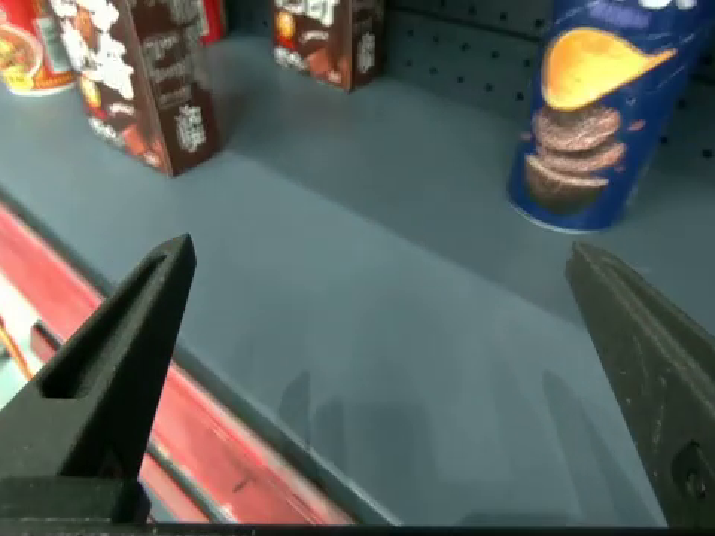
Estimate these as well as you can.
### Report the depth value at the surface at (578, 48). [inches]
9.6 inches from the camera.

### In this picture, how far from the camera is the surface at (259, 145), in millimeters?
Close to 359 millimeters.

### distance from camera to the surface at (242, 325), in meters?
It's 0.243 meters away.

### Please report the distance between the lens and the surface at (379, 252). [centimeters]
About 28.2 centimeters.

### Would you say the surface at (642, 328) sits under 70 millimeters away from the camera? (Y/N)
N

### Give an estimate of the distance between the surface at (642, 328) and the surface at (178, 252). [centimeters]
Looks like 9.8 centimeters.

